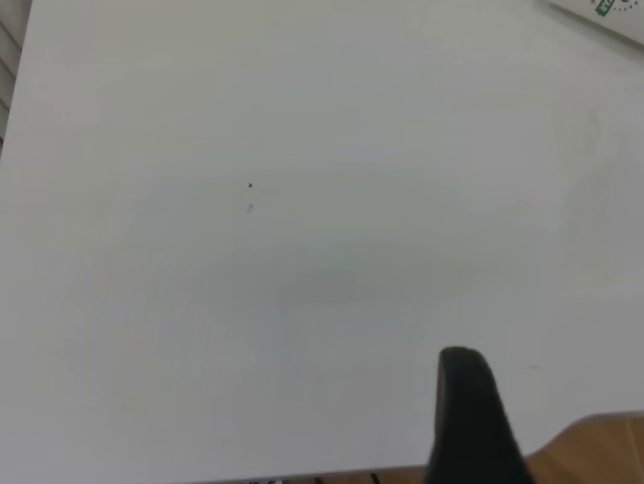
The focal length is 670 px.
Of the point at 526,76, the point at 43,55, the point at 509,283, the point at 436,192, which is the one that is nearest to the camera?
the point at 509,283

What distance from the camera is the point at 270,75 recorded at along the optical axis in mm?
606

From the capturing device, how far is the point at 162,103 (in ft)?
1.97

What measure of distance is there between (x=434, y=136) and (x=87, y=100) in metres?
0.31

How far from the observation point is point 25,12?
0.67 metres

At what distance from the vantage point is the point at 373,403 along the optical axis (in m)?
0.47

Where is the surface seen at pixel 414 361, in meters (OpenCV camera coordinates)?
(0.067, 0.086, 0.480)

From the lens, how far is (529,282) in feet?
1.64

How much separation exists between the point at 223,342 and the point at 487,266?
8.17 inches

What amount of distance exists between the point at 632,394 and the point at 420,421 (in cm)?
14.8

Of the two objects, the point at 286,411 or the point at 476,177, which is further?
the point at 476,177

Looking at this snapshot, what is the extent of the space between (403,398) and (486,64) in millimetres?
310

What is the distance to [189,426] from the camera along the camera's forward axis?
47.1cm

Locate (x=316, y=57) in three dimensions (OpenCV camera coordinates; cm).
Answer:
(-0.5, -16.9, 61.2)

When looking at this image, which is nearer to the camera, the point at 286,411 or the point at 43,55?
the point at 286,411

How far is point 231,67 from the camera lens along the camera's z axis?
2.013ft

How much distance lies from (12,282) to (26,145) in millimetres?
130

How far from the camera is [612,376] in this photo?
0.47 m

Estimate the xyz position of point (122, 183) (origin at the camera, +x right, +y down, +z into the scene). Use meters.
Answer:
(-0.166, -0.049, 0.565)

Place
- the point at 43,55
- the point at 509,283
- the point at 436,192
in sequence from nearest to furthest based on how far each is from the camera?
the point at 509,283
the point at 436,192
the point at 43,55

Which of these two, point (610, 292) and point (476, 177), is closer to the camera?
point (610, 292)

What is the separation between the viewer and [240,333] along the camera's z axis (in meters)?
0.50
